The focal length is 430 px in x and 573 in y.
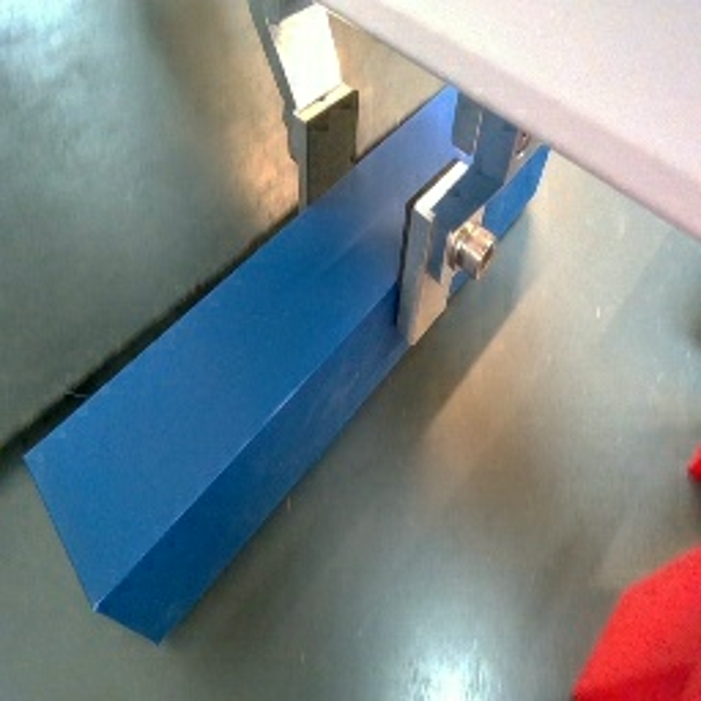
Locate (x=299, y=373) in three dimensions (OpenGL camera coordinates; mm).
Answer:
(-13, -5, -128)

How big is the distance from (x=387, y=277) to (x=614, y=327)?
9.8cm

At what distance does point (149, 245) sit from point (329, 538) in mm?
105

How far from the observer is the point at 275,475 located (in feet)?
0.455

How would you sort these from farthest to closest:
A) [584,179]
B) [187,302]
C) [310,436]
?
[584,179] → [187,302] → [310,436]

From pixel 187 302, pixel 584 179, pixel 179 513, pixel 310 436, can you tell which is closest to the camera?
pixel 179 513

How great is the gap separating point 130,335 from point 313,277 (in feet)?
0.236

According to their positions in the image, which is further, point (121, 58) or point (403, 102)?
point (403, 102)

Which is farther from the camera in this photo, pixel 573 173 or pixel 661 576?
pixel 573 173

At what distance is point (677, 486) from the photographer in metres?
0.141

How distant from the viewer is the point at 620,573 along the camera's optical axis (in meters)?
0.129

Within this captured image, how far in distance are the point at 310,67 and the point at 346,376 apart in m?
0.081

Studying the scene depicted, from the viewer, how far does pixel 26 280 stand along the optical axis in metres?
0.143

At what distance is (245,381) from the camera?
12.6cm

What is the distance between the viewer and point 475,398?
157mm

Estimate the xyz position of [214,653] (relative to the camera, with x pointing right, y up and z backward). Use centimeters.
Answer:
(-3.6, -6.4, -12.1)

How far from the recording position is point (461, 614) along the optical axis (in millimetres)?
125

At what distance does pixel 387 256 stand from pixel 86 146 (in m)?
0.111

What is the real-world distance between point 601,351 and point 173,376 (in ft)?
0.509

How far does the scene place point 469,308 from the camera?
6.91 inches

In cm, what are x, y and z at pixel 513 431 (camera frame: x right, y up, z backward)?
(6.0, -2.1, -15.1)

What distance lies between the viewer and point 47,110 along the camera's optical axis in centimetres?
14.6

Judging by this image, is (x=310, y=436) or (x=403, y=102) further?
(x=403, y=102)
